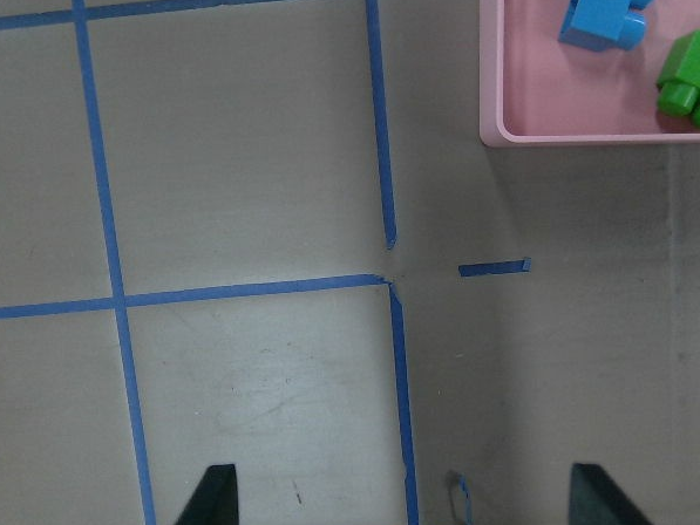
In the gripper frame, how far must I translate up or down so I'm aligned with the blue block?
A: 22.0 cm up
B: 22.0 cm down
A
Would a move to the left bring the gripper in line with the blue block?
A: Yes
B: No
B
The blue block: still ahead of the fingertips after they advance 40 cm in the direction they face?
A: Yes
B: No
B
